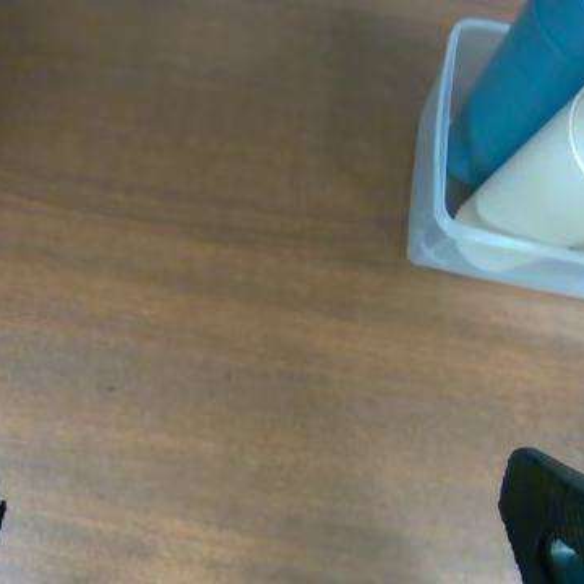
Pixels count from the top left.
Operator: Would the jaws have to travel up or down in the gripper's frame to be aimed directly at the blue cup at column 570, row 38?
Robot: up
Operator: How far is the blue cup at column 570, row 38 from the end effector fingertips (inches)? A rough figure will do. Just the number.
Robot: 13
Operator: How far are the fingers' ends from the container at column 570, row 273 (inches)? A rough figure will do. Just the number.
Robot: 15
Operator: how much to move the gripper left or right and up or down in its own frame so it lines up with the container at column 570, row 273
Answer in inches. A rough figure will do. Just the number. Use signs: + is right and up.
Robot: (9, -3)
